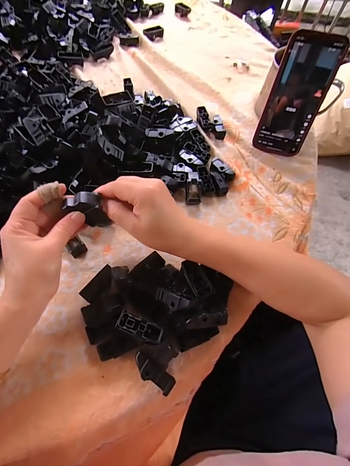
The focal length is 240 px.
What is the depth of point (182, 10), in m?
0.591
